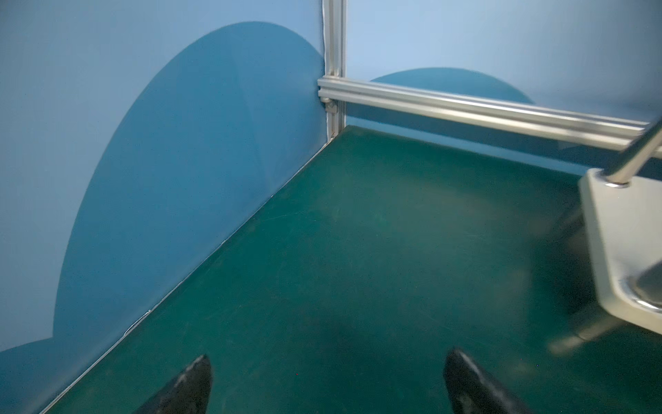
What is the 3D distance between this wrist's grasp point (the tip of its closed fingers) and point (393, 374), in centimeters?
14.9

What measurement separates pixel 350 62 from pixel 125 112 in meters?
0.385

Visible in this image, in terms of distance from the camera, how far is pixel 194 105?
0.882 feet

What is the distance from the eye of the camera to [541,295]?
0.250 meters

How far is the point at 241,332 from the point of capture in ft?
0.776

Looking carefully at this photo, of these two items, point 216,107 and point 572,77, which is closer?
point 216,107

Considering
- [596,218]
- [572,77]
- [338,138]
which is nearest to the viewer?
[596,218]

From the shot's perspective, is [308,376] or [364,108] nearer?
[308,376]

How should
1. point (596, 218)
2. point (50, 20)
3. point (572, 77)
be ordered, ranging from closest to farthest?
point (50, 20), point (596, 218), point (572, 77)

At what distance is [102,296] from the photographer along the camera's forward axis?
23.6cm

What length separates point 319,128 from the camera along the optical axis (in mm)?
489

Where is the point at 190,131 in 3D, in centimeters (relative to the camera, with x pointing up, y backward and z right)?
(10.4, -27.2, -16.0)

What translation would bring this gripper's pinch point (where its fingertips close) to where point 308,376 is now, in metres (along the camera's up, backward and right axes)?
(-0.076, -0.116, -0.016)

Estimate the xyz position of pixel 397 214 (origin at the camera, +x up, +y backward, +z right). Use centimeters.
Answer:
(1.5, -33.5, 10.2)

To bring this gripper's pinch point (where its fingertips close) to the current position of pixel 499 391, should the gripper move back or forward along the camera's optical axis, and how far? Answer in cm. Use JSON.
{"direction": "back", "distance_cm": 2.5}

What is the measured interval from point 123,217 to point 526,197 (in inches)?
20.58

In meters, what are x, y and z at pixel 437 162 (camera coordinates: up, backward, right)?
(0.105, -0.413, 0.198)

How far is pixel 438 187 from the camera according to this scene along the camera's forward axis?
0.369 metres

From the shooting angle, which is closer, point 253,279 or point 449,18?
point 253,279

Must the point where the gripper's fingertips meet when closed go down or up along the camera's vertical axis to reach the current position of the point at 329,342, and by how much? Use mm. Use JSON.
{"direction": "down", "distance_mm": 55}

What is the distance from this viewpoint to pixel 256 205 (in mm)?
382

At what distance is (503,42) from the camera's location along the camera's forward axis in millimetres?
341

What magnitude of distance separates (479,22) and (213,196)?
44.9 centimetres

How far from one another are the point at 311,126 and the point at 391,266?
1.035ft

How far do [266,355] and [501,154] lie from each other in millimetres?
474

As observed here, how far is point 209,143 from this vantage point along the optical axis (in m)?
0.296

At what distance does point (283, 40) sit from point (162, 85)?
199 mm
